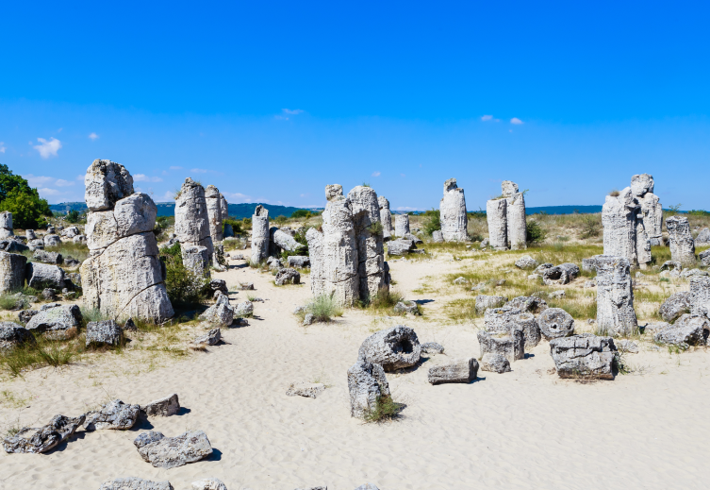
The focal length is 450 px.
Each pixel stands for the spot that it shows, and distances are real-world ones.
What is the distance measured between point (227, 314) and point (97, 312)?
268 centimetres

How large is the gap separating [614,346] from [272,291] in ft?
34.0

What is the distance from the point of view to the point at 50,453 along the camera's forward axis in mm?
4742

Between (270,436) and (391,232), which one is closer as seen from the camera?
(270,436)

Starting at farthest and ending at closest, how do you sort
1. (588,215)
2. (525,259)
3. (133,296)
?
(588,215) > (525,259) > (133,296)

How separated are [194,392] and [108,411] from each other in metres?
1.46

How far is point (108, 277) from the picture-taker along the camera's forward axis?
9.78m

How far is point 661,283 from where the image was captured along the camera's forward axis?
43.7ft

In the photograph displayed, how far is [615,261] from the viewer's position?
870 cm

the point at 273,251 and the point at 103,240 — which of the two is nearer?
the point at 103,240

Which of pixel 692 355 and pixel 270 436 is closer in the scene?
pixel 270 436

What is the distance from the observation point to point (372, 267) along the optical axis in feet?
42.1

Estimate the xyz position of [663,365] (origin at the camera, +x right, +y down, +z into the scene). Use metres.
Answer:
(5.03, 1.97, 7.42)

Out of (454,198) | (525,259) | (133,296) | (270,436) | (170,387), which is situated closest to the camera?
(270,436)

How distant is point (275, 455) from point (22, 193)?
46983 mm

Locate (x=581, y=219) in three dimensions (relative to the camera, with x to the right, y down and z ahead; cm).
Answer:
(1635, -184, 3284)

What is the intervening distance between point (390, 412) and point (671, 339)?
5.74 metres

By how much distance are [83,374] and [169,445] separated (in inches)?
126

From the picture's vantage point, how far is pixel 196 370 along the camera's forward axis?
25.2ft

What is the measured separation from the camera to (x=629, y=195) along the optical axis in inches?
580

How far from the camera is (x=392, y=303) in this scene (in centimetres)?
1278

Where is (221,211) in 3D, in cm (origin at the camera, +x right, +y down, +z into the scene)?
(-730, -180, 2478)

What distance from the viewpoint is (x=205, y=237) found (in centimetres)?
1877
